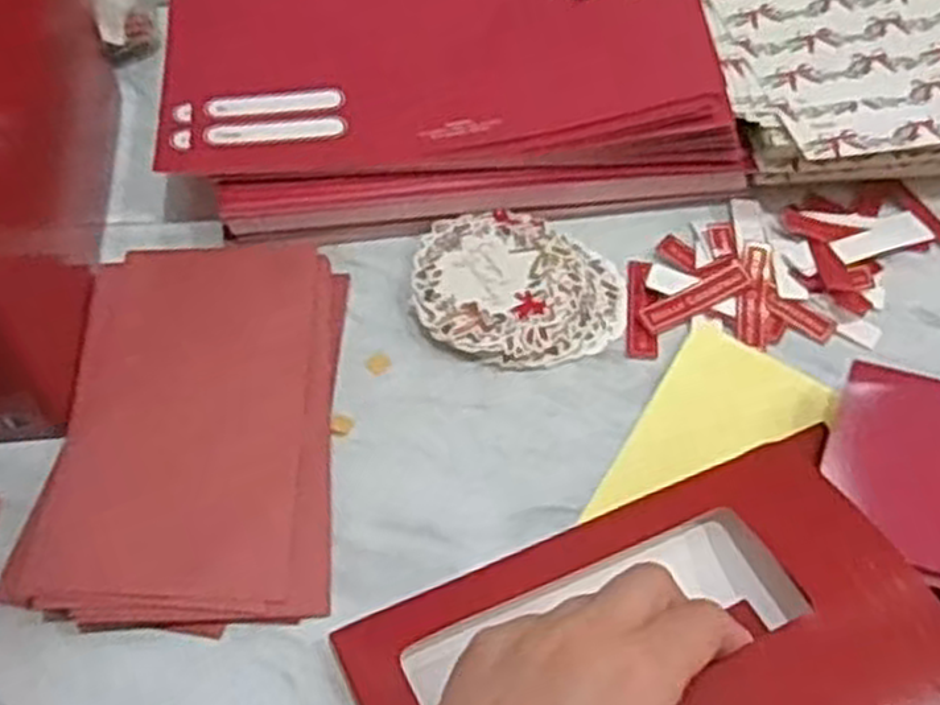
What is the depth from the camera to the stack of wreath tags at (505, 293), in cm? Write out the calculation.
Opposite edges: (409, 292), (626, 293)
True size across the view ≈ 10.4 cm
Size in pixels = √((626 - 409)² + (293 - 292)²) = 217 px
Focal length ≈ 1020 px
Distance from the camera = focal length × true size / size in pixels = 1020 × 10.4 / 217 = 48.9 cm
